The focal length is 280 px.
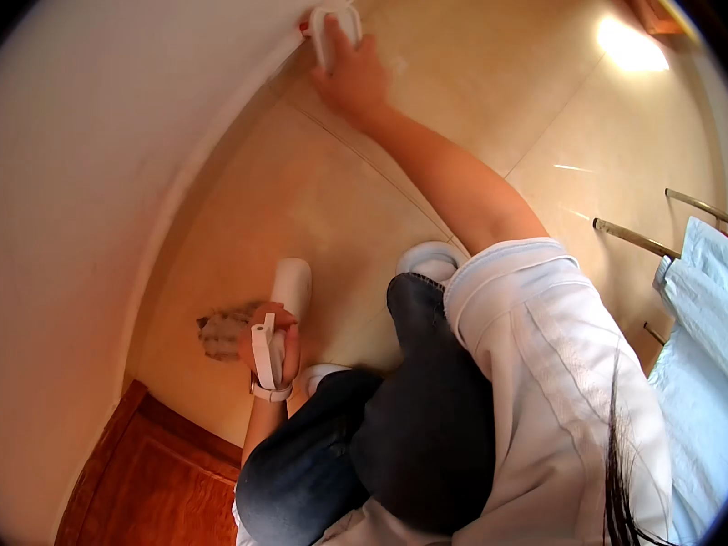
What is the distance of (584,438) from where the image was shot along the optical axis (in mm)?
76

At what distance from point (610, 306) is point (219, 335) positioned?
922 millimetres

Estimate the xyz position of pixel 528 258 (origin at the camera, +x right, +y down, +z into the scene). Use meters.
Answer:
(0.103, -0.011, 0.152)

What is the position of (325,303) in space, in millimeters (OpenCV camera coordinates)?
(-70, 55, 496)

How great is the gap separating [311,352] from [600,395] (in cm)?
49.1

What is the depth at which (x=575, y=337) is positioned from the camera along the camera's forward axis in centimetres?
12.2

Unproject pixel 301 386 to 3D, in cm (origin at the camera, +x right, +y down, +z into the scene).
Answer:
(-12.8, 23.2, 52.5)

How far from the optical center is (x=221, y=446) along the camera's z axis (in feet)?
1.945

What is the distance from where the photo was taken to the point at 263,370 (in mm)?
249

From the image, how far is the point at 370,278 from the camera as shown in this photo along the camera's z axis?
0.490 m

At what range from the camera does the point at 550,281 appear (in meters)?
0.152

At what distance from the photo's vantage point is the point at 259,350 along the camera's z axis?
0.240 meters

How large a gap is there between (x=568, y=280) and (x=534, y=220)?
7.1 cm

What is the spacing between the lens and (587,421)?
0.082m

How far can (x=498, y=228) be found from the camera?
211 millimetres

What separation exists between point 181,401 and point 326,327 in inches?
18.67
